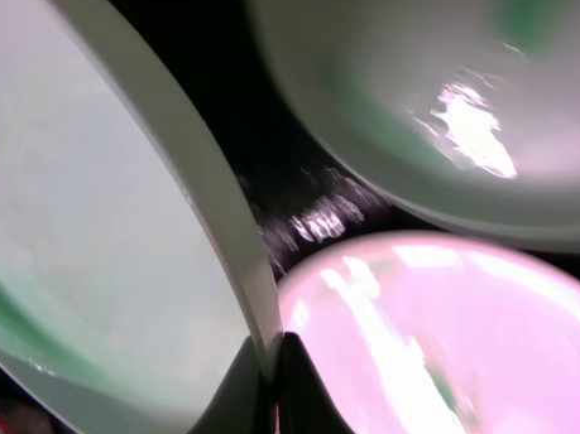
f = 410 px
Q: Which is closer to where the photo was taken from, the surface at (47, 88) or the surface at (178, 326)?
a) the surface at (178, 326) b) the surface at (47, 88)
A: b
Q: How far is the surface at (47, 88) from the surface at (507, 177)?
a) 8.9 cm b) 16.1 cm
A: b
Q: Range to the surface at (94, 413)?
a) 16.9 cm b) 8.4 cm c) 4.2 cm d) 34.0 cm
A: a
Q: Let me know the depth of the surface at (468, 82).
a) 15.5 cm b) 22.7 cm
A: a
